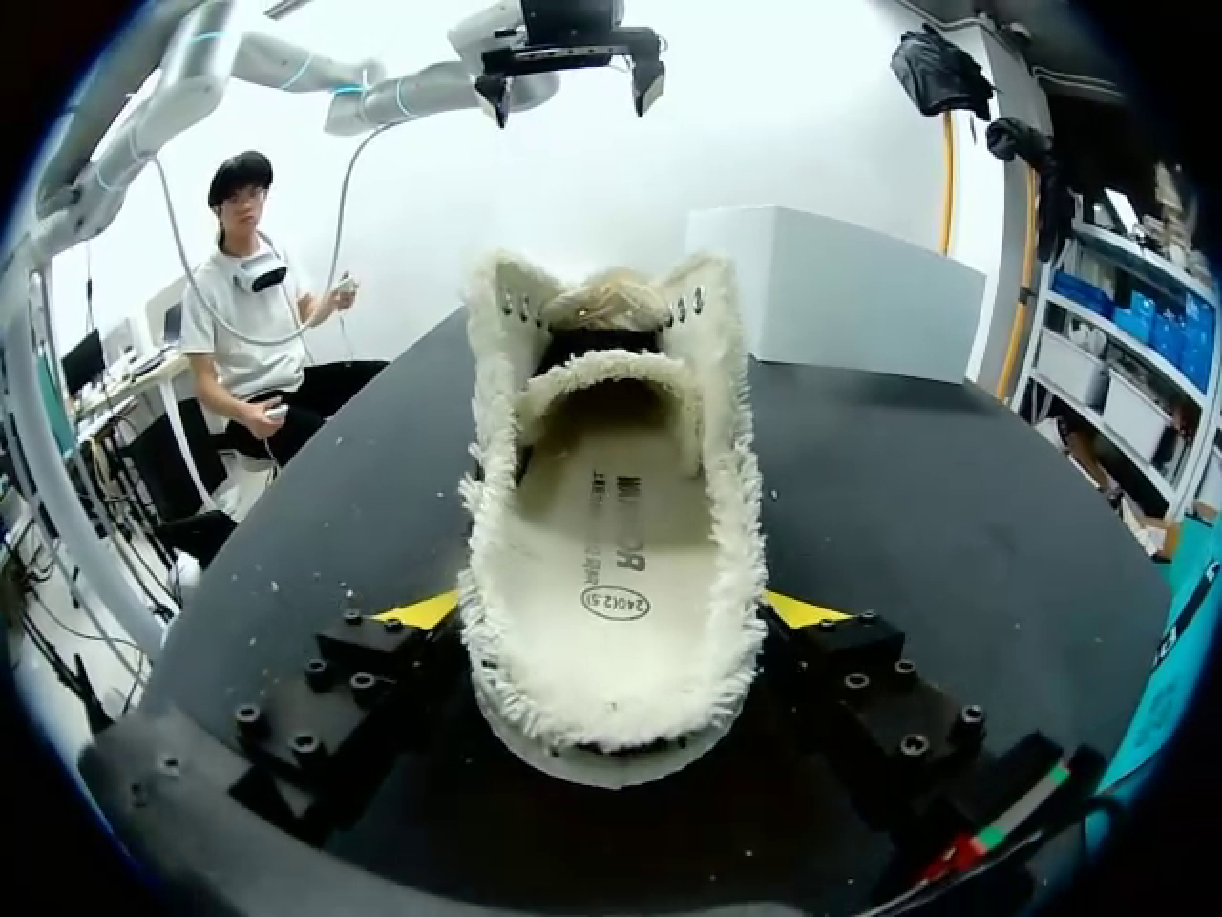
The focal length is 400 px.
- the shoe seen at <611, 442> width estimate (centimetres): 7
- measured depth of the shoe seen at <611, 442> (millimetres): 166
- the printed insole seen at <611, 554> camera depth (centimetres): 12
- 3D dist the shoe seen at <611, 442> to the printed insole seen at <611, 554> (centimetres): 6
